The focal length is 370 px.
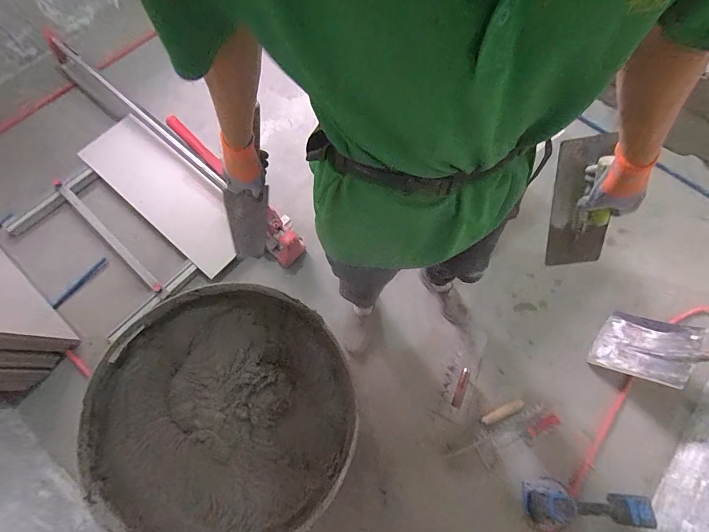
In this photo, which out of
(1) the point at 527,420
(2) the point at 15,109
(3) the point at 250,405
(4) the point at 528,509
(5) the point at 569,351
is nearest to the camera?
(3) the point at 250,405

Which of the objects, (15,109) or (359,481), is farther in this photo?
(15,109)

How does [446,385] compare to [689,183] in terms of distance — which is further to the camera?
[689,183]

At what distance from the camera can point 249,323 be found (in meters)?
0.911

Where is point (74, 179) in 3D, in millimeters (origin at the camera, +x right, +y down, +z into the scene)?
(-1069, -328, 1396)

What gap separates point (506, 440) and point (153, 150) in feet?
5.582

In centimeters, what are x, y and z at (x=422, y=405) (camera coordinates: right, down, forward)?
(22.6, 46.5, 122.0)

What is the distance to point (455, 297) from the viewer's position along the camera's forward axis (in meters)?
1.262

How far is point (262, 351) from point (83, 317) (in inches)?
32.04

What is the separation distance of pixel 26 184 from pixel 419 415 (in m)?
1.785

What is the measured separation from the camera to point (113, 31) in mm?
1784

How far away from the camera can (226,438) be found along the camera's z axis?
81.8cm

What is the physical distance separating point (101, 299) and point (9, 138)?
0.854m

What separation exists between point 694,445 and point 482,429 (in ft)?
2.015

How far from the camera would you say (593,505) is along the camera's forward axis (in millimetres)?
1014

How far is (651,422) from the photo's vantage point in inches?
47.89

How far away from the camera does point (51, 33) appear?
152.0 cm

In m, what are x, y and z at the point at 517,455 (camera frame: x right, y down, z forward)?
(0.495, 0.575, 1.115)

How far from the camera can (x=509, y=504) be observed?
3.475ft

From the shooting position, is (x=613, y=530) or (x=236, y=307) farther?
(x=613, y=530)

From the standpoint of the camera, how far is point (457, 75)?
24.2 cm

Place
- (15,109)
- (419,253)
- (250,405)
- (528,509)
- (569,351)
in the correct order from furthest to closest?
(15,109) → (569,351) → (528,509) → (250,405) → (419,253)

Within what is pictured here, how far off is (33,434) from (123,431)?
1.753 feet
